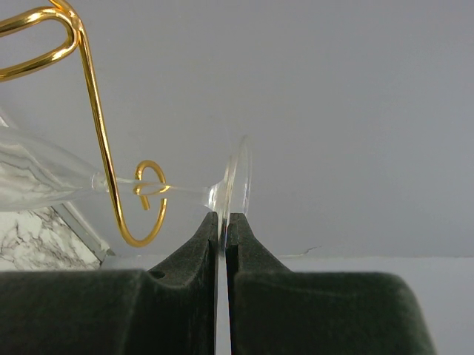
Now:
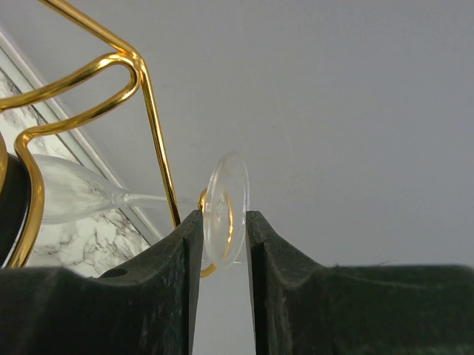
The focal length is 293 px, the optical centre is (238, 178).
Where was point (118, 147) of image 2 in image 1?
[45, 133]
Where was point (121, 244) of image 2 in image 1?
[48, 238]
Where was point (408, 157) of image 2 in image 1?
[331, 148]
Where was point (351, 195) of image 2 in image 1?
[283, 184]
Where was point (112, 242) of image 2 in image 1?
[38, 237]
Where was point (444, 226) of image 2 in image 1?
[360, 212]
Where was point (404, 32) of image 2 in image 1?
[327, 35]
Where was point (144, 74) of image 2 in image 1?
[82, 35]
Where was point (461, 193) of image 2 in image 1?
[374, 182]
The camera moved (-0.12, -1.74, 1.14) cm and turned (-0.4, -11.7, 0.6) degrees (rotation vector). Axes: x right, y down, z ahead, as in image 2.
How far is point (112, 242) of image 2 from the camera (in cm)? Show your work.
Match in image 1: (38, 237)
Lens distortion: small
With the camera's turn undone = (38, 237) rotated by (0.4, 11.7, -0.6) degrees = (117, 230)
Disparity in y = 230 - 242 = -12 px
Pixels from centre = 230 - 178 = 52 px
Depth = (focal length * move down - pixels from centre * move ahead) / disparity = (293 * (-1.74) - 52 * 1.14) / (-12) = (-509.82 - 59.28) / (-12) = -569.1 / (-12) = 47.4 cm
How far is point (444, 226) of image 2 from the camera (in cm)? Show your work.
Match in image 1: (360, 212)
Lens distortion: small
With the camera's turn undone = (360, 212) rotated by (0.4, 11.7, -0.6) degrees = (438, 212)
Disparity in y = 212 - 226 = -14 px
Pixels from centre = 212 - 178 = 34 px
Depth = (focal length * move down - pixels from centre * move ahead) / disparity = (293 * (-1.74) - 34 * 1.14) / (-14) = (-509.82 - 38.76) / (-14) = -548.58 / (-14) = 39.2 cm
